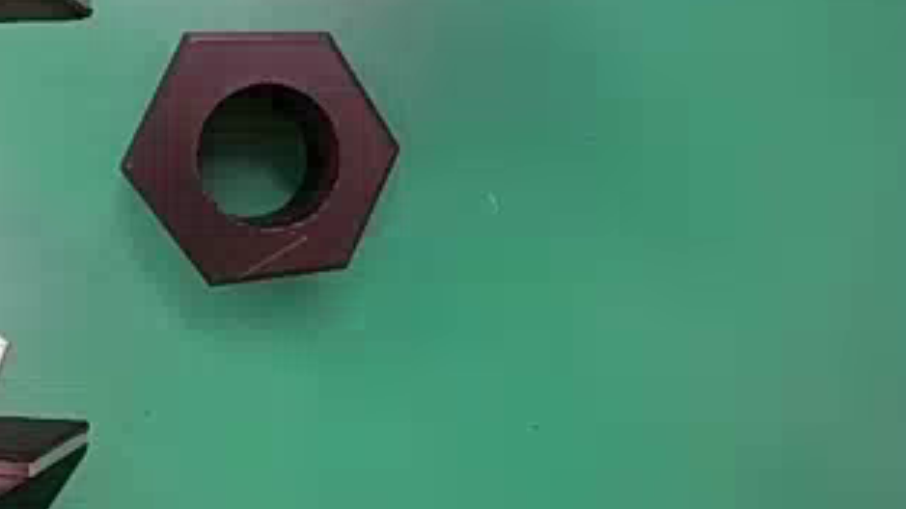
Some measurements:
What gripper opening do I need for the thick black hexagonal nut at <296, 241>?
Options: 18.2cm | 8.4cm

8.4cm

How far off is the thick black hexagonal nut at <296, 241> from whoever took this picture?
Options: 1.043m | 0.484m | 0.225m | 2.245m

0.225m

